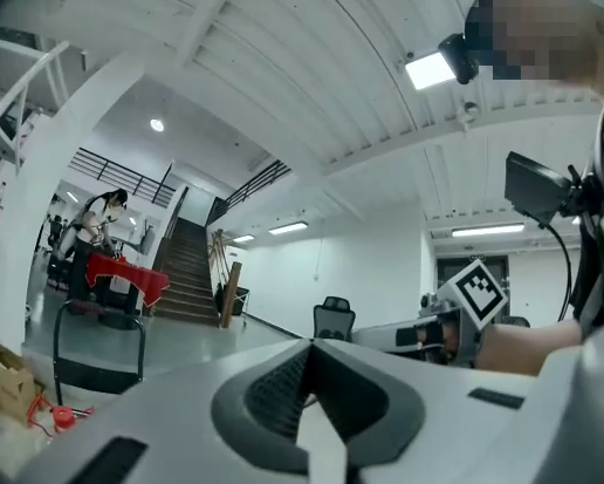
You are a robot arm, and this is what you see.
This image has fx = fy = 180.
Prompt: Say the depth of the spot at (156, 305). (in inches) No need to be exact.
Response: 95 in

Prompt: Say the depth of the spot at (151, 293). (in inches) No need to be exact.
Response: 64 in

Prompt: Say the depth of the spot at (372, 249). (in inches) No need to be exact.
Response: 107 in

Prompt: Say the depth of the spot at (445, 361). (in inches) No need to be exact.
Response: 5 in

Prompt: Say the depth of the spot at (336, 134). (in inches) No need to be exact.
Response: 70 in

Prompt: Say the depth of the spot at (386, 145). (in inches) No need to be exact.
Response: 64 in

